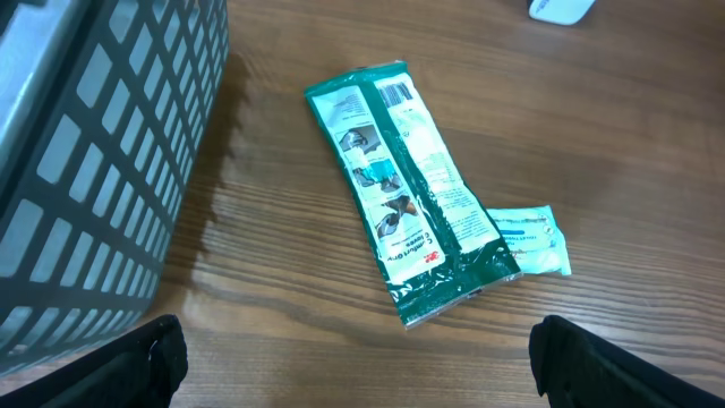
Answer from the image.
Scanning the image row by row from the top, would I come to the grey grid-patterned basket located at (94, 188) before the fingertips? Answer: Yes.
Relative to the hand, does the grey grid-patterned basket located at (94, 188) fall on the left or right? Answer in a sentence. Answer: To grasp the grey grid-patterned basket, the jaws have to slide left.
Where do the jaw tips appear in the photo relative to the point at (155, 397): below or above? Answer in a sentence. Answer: The jaw tips appear above the point at (155, 397) in the photo.
